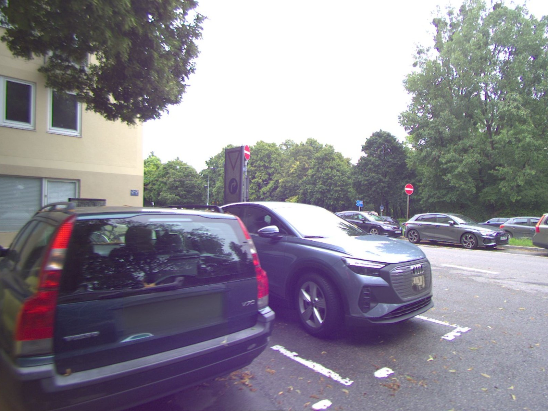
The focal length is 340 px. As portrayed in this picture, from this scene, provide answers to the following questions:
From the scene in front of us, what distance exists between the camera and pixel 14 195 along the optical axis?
10.3 metres

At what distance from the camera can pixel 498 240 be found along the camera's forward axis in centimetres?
1343

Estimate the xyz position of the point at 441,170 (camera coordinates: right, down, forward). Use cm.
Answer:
(2303, -464, 4604)

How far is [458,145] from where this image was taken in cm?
4270

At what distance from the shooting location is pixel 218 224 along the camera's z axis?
8.24 feet

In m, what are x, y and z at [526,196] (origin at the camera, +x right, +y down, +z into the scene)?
(29.95, -1.06, 39.61)

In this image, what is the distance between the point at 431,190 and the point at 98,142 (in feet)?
155

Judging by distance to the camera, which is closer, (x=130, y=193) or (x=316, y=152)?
(x=130, y=193)

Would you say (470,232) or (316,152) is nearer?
(470,232)

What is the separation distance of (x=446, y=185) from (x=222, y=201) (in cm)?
4649

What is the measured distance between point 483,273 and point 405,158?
45443 mm

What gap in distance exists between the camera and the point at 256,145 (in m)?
77.4

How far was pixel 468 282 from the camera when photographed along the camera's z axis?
23.6 ft

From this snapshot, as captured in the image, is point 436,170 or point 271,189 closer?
point 436,170

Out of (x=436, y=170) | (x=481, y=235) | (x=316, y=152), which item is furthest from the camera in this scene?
(x=316, y=152)

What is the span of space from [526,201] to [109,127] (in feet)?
152

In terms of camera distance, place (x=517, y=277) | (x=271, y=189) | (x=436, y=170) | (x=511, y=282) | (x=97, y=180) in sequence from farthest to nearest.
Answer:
(x=271, y=189) → (x=436, y=170) → (x=97, y=180) → (x=517, y=277) → (x=511, y=282)

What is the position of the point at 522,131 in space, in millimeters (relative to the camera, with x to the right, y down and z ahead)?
(27160, -7758, 36620)

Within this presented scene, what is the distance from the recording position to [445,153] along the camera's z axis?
43.9m

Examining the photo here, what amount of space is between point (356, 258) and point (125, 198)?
10.6m

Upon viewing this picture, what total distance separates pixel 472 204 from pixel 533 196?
7.17m

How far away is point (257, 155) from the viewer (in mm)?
76947

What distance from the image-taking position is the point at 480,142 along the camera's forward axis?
156ft
